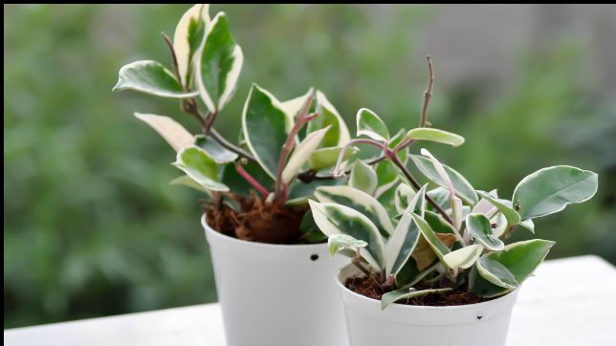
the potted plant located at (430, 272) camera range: 82.6 cm
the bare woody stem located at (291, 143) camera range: 84.5 cm
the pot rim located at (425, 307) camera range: 78.5 cm
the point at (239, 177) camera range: 90.6 cm
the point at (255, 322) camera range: 90.4 cm
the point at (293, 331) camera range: 90.1 cm
